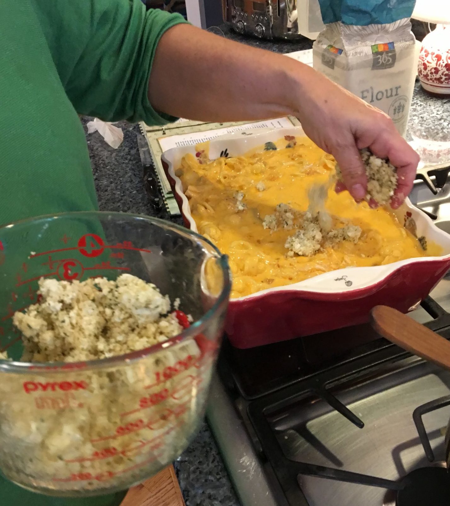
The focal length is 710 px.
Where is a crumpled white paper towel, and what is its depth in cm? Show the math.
Position in the image: (106, 132)
Endpoints: (89, 121), (121, 141)
Size in pixels = √((121 − 89)² + (141 − 121)²) = 38 px
Actual size ≈ 7.0 cm
Depth = focal length × actual size / size in pixels = 710 × 7.0 / 38 = 130.8 cm
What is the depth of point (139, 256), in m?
0.688
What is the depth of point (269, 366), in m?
0.876
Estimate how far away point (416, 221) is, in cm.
99.3
